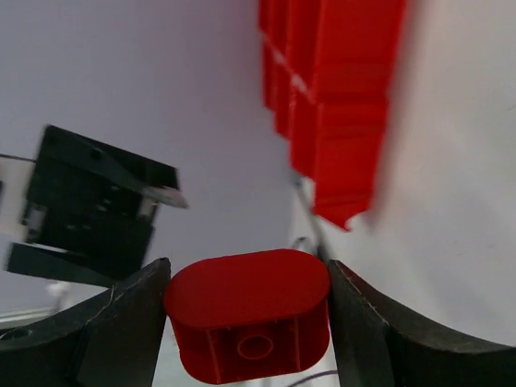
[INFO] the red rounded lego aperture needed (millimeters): 56
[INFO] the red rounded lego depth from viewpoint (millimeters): 124
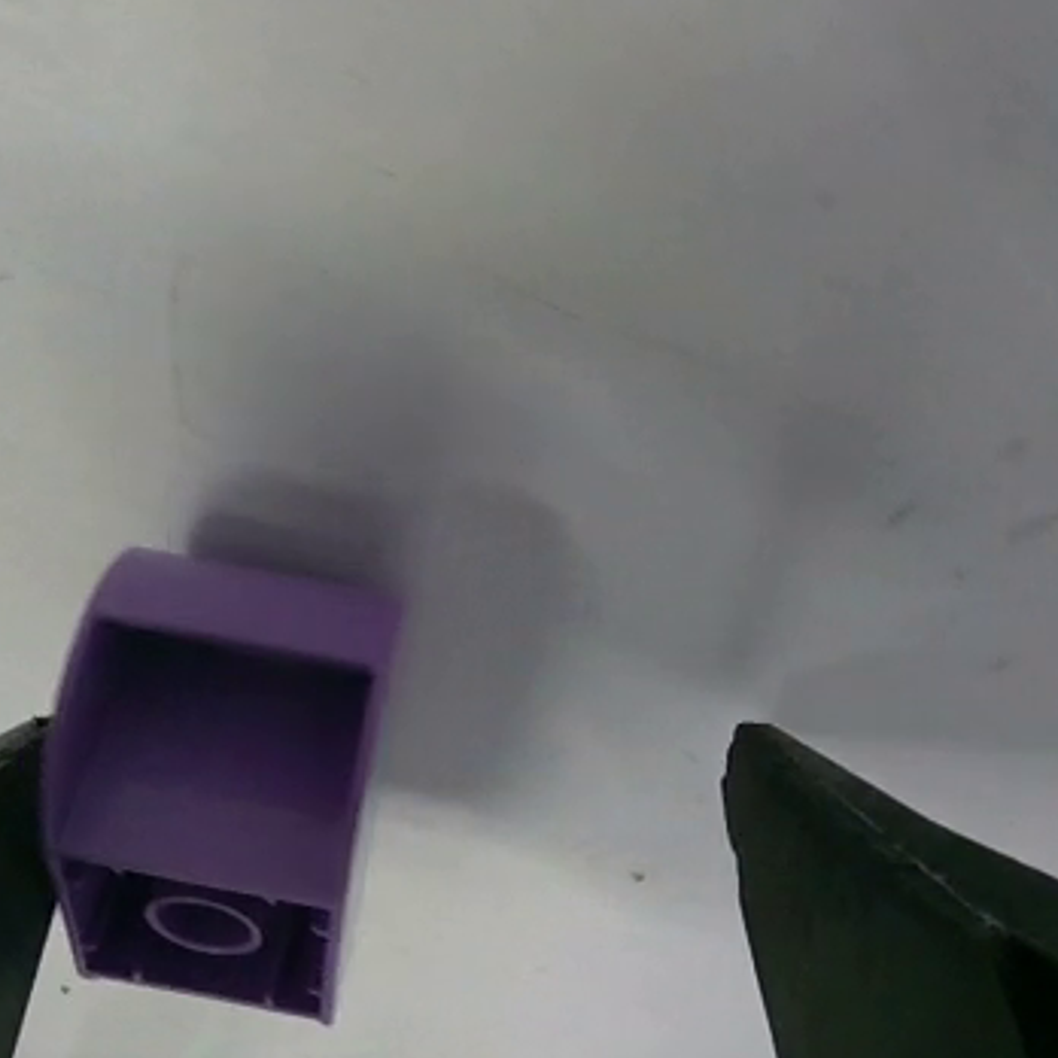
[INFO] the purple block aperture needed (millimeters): 33
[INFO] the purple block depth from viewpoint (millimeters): 126
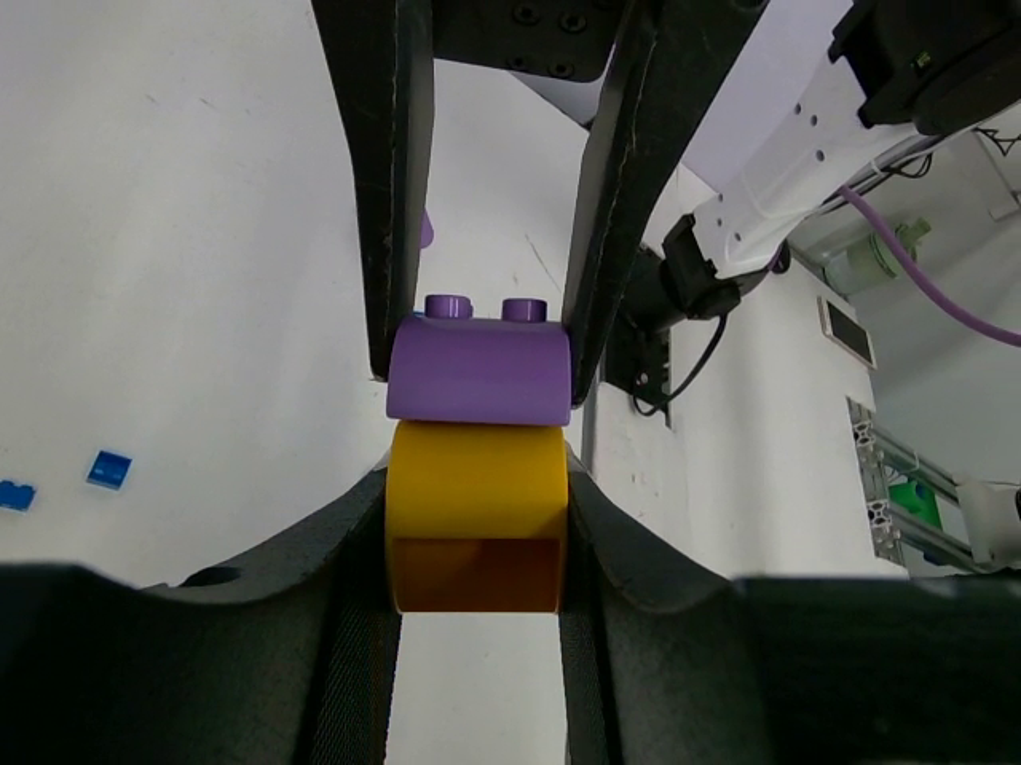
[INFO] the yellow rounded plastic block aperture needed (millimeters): 31
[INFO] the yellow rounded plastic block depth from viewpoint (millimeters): 106
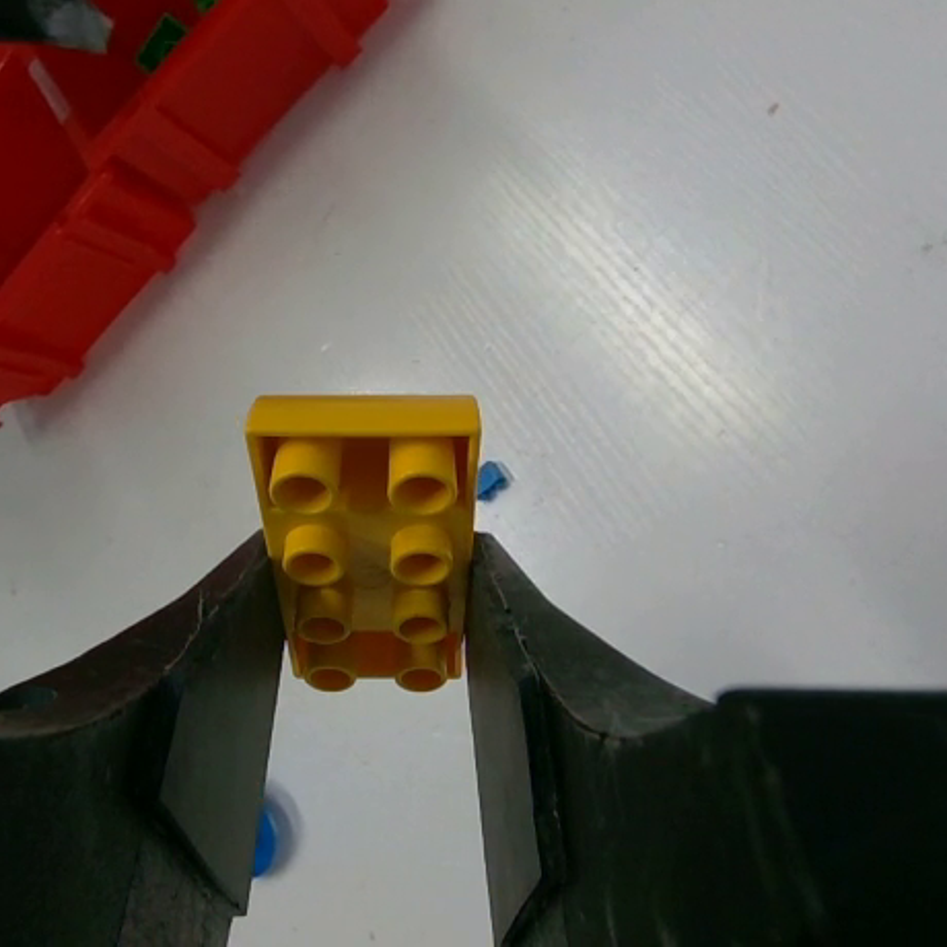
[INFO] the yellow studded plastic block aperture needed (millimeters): 32
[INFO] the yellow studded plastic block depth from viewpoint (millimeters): 118
